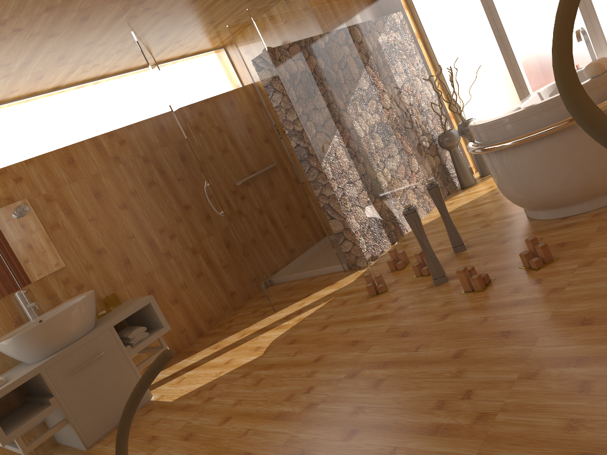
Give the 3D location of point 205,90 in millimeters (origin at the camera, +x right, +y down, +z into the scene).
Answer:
(-923, -1285, 4944)

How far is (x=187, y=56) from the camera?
4871 mm

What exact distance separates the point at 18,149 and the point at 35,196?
41cm

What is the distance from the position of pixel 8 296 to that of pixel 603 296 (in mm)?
3329

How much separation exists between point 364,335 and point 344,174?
147 cm

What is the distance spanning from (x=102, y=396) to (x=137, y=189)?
1.63 m

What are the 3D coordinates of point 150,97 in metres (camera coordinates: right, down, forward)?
(-1.32, -1.12, 4.53)

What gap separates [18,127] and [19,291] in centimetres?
122

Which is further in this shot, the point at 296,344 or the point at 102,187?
the point at 102,187

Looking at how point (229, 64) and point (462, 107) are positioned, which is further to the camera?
point (229, 64)

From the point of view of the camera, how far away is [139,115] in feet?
14.5

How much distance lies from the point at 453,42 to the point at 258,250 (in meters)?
2.68

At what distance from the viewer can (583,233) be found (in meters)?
2.71

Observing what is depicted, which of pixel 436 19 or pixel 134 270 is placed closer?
pixel 134 270

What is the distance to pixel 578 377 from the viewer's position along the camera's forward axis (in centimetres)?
169

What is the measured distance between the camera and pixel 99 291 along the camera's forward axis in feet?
12.3

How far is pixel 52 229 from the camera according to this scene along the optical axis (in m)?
3.62

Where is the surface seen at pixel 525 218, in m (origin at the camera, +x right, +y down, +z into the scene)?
(1.40, -0.06, 3.33)

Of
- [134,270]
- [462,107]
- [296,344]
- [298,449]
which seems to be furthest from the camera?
[462,107]

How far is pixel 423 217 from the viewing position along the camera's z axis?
14.7 feet

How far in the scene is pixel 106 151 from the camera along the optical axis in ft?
13.1

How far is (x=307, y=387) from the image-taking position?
8.19 ft

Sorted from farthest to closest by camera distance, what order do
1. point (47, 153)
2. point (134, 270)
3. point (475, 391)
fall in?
point (134, 270)
point (47, 153)
point (475, 391)
